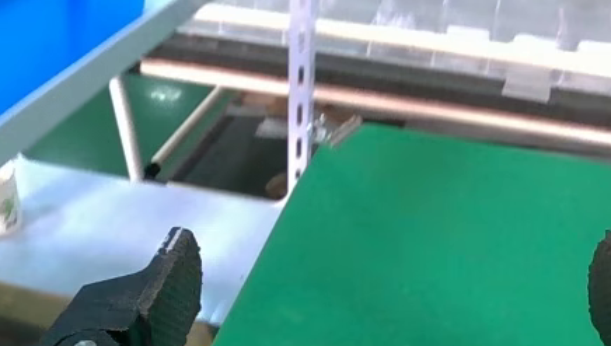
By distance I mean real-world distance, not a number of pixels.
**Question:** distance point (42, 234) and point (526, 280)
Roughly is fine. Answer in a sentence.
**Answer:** The Euclidean distance from point (42, 234) to point (526, 280) measures 57 centimetres.

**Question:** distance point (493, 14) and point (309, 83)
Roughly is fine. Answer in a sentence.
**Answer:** The Euclidean distance from point (493, 14) to point (309, 83) measures 54 centimetres.

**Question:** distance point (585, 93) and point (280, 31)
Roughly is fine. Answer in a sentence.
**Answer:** The Euclidean distance from point (585, 93) to point (280, 31) measures 50 centimetres.

